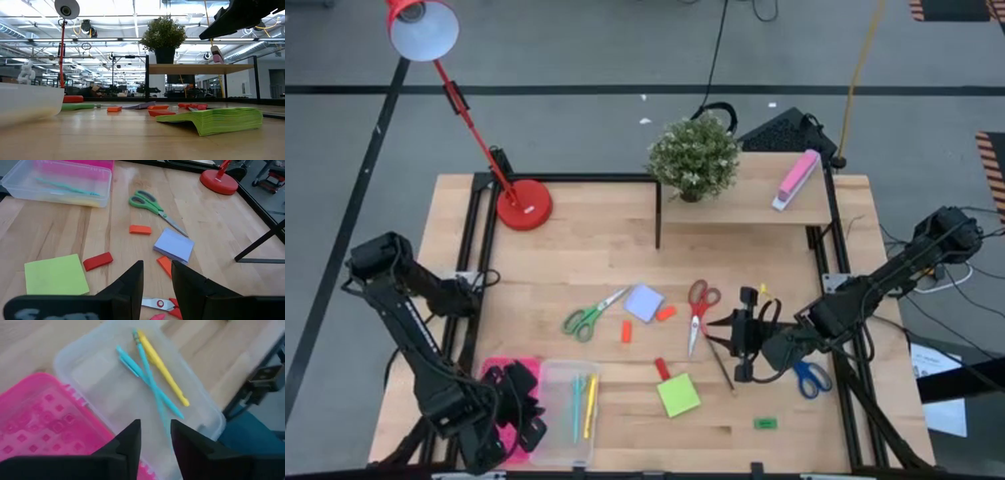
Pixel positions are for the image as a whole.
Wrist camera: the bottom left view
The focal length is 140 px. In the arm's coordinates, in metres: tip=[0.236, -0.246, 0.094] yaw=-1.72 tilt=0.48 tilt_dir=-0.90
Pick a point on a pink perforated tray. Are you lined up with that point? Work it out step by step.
Pink perforated tray: pixel (40, 422)
Spot straight below the gripper: (126, 414)
Offset right in the picture ≈ -0.103 m
Offset up in the picture ≈ -0.005 m
Picture right, in the arm's axes = (cos(yaw), sin(yaw)) = (cos(-1.72), sin(-1.72)) = (-0.149, -0.989)
Picture up, in the arm's axes = (-sin(yaw), cos(yaw)) = (0.989, -0.149)
Move = offset right × picture right + offset up × picture up = -0.103 × (-0.149, -0.989) + (-0.005) × (0.989, -0.149) = (0.010, 0.103) m
Target = tip + move = (0.236, -0.246) + (0.010, 0.103) = (0.246, -0.143) m
Length of the move = √(0.010² + 0.103²) = 0.103 m
Lined up (within 0.02 m)? 0.103 ≥ 0.02, so no
